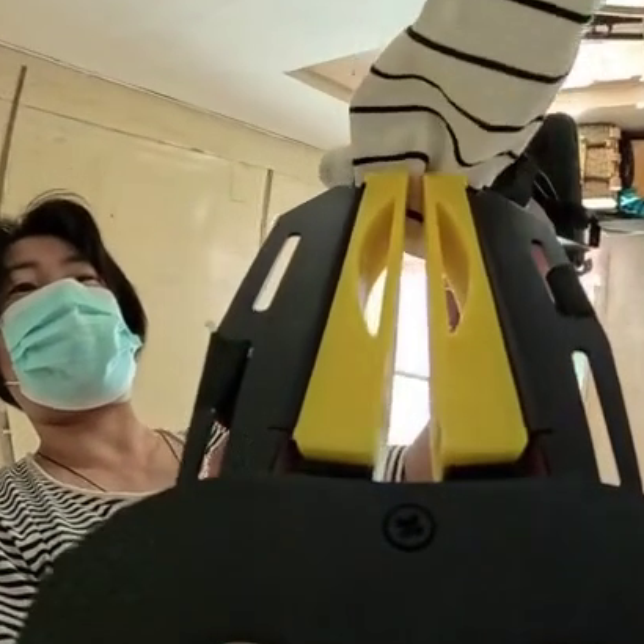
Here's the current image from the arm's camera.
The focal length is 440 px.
Q: From this vantage point, how far off is the spot at pixel column 611, row 90?
A: 191cm
Q: how much behind the spot at pixel column 365, row 22 is the spot at pixel column 275, row 176
A: 216cm
Q: For my depth test, please say which of the spot at pixel column 176, row 269 and the spot at pixel column 369, row 24 is the farther object.
A: the spot at pixel column 176, row 269
Q: Camera distance of the spot at pixel column 214, row 96?
A: 268cm
Q: distance the spot at pixel column 176, row 269 and the spot at pixel column 365, row 22
A: 227cm
Q: Could you estimate how far the spot at pixel column 132, row 241 is from the camera?
A: 293cm
